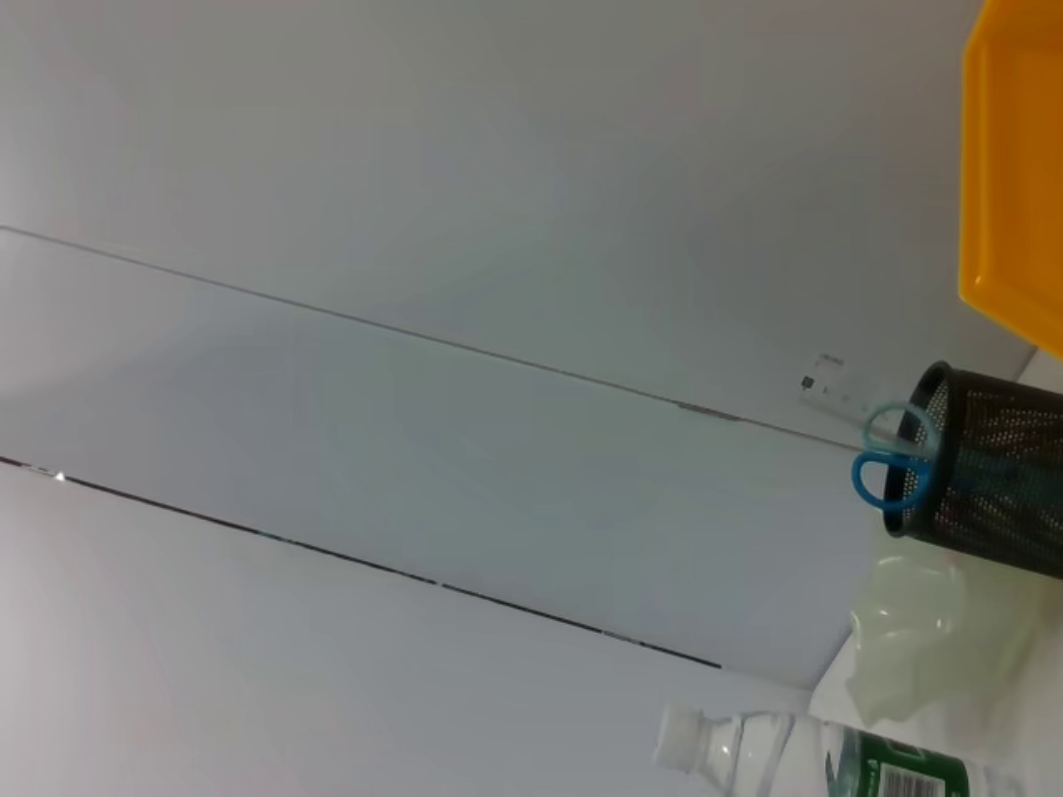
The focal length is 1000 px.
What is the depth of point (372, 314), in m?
0.804
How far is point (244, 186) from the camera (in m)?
0.735
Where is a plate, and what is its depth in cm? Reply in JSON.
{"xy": [906, 621], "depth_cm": 66.8}
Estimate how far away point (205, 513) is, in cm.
113.3
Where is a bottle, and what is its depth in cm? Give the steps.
Pixel: (798, 764)
Edge pixels: (656, 750), (970, 763)
Size in the image = sqrt((970 - 656)**2 + (763 - 750)**2) = 314 px
Real size ~ 15.5 cm
Depth = focal length * real size / size in the image = 1000 * 15.5 / 314 = 49.4 cm
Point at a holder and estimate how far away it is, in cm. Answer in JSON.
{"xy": [980, 472], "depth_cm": 42.2}
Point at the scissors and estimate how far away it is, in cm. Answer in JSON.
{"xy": [889, 465], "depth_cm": 48.7}
